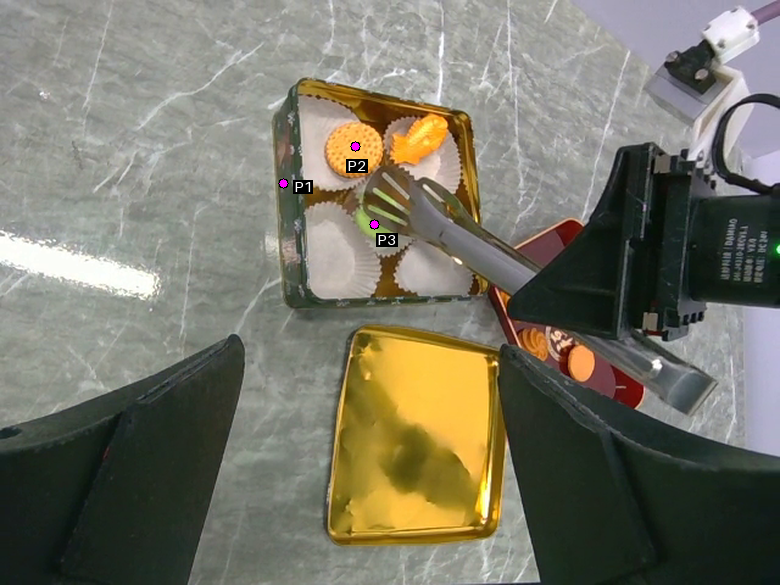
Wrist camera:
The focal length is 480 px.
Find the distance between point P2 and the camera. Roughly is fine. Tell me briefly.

I'd say 400 millimetres.

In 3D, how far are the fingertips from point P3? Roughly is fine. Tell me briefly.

Something like 271 millimetres.

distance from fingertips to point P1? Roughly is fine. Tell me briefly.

That's about 260 millimetres.

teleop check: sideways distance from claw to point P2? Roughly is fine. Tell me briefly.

That's 25 millimetres to the left.

